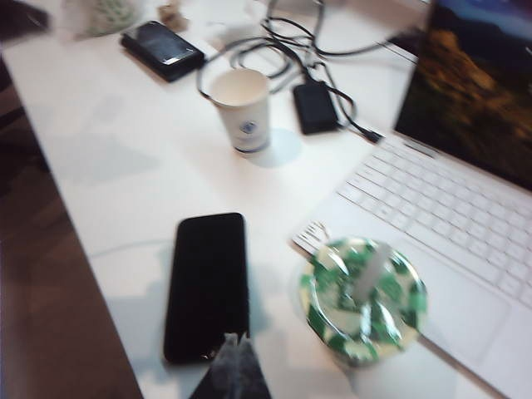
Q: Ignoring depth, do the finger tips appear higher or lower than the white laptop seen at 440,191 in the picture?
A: Lower.
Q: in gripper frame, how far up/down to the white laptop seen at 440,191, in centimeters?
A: Down 13.5 centimeters.
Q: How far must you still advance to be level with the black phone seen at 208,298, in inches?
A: 8.1 inches.
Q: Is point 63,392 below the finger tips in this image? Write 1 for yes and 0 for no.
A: 1.
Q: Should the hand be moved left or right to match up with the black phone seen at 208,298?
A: Left.
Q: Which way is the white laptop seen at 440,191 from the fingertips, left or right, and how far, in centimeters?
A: Right 19.4 centimeters.
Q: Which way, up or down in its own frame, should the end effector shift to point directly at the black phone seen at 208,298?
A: Down.
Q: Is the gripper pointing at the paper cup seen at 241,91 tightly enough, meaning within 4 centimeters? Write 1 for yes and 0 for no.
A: 0
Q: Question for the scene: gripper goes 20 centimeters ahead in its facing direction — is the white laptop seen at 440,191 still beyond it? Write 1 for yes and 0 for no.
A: 1
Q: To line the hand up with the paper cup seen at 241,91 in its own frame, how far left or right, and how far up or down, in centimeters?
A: Left 3.7 centimeters and down 5.3 centimeters.
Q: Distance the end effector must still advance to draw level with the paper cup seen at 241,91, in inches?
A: 16.5 inches.
